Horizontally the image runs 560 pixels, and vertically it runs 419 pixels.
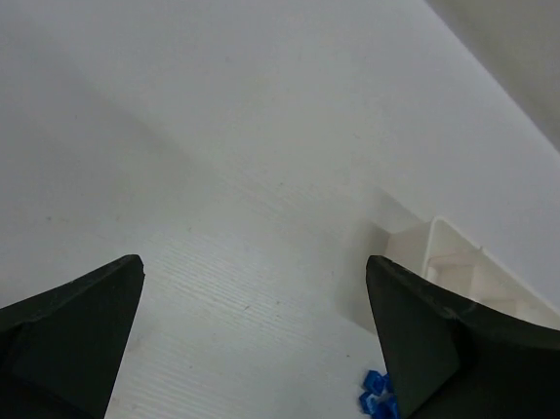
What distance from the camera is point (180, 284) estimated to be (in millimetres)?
266

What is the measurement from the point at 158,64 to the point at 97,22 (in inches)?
1.90

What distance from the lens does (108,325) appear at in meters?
0.12

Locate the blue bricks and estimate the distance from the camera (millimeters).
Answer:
(381, 411), 329 millimeters

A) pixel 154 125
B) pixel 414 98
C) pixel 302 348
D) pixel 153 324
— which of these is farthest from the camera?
pixel 414 98

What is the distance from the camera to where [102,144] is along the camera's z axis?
0.26 m

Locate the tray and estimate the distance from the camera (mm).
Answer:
(404,250), 354 mm

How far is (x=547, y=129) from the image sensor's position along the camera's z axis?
0.66 m

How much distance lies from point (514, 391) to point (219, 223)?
24.6 centimetres

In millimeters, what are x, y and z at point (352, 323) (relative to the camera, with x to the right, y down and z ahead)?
(66, 103, 342)

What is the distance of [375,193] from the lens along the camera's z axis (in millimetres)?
392

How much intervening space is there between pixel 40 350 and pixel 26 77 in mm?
223

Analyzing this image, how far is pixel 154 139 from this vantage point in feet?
0.91

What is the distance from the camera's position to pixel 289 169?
0.34m

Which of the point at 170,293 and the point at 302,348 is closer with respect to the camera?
the point at 170,293

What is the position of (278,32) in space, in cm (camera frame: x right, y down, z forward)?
(-0.2, -16.7, 36.5)

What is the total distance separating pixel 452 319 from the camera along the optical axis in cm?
8.4

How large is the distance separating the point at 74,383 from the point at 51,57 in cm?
23.4

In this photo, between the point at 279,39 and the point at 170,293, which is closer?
the point at 170,293
